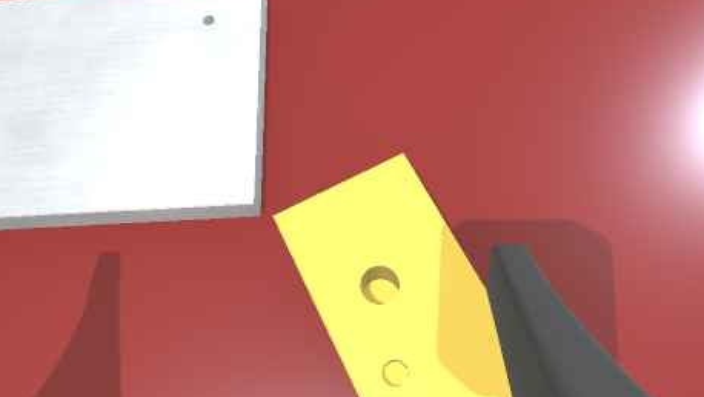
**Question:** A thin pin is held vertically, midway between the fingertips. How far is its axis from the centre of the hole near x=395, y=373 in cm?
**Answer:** 3.8

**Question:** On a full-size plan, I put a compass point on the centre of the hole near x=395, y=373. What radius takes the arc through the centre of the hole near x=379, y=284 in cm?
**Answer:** 2.1

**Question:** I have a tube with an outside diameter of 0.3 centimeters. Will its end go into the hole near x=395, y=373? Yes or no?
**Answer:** Yes

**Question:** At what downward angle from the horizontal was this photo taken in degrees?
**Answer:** 67

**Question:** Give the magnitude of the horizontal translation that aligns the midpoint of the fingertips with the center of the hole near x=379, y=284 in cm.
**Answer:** 3.2

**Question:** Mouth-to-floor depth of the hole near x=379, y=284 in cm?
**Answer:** 1.3

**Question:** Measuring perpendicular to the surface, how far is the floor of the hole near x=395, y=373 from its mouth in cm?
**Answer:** 0.4

